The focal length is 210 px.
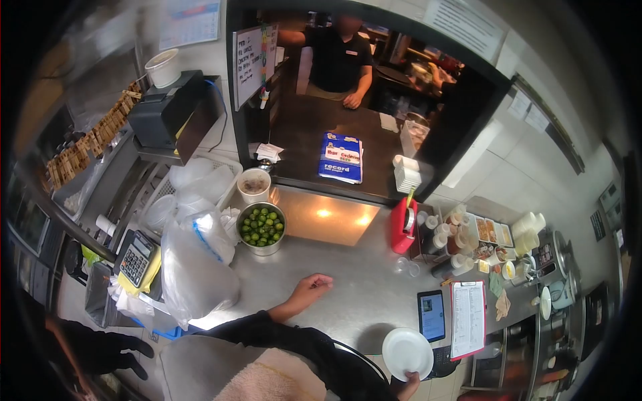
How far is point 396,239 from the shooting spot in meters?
0.74

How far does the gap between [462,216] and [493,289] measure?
0.46 metres

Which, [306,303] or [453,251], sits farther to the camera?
[453,251]

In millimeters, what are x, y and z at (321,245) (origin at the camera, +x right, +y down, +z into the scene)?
(-3, 150, 725)

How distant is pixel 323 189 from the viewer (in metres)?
0.83

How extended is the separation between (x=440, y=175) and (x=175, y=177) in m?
1.02

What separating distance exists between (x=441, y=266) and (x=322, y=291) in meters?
0.55

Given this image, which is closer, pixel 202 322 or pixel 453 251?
pixel 202 322

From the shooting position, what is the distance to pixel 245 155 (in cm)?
71.8

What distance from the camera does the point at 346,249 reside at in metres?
0.72

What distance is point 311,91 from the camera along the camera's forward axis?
1311 mm

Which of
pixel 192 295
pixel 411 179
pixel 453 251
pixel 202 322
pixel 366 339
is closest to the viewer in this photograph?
pixel 192 295

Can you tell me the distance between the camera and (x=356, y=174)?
33.28 inches

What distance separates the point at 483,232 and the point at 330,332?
0.83 metres

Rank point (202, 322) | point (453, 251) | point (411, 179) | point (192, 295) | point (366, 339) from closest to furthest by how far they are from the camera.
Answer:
point (192, 295)
point (202, 322)
point (366, 339)
point (453, 251)
point (411, 179)

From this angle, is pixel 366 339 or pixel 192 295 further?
pixel 366 339

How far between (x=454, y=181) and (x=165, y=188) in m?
1.14

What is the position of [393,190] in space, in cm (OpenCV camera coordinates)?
(30.5, -5.6, 85.3)

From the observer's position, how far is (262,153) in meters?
0.79

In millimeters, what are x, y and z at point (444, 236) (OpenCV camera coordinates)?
(428, 117, 626)

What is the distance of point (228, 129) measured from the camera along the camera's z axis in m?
0.61

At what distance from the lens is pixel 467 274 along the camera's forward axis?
0.72 metres

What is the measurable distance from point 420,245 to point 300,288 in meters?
0.48
